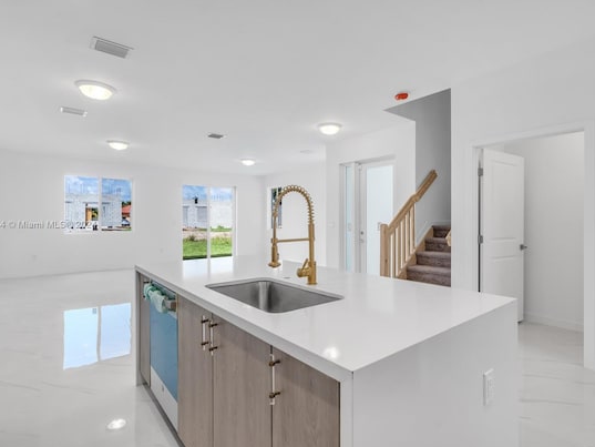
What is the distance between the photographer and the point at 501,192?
3.72 meters

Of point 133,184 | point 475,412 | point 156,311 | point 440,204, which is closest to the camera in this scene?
point 475,412

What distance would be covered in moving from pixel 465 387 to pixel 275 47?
2643 millimetres

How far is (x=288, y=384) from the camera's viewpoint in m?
1.01

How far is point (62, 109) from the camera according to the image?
425cm

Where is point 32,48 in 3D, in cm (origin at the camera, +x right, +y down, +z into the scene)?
(-207, -137, 275)

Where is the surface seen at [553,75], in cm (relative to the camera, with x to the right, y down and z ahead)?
(217, -125, 282)

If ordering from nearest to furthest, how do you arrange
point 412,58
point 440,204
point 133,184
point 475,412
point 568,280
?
1. point 475,412
2. point 412,58
3. point 568,280
4. point 440,204
5. point 133,184

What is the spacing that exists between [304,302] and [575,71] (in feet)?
9.58

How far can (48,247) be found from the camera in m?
7.41

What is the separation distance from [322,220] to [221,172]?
327 cm

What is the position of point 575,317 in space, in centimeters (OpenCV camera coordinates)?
(311, 105, 369)

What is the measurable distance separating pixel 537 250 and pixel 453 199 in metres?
1.45

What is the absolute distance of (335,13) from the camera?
2.29 meters

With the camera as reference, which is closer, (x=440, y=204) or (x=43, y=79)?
(x=43, y=79)

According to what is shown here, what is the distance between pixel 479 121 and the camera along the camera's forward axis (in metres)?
3.36

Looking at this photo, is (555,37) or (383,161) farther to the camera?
(383,161)

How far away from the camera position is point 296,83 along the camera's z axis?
346 centimetres

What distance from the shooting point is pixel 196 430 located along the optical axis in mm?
1607

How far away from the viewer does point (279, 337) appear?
1.01m

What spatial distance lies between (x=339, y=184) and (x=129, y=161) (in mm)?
5044

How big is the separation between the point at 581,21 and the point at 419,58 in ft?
3.64
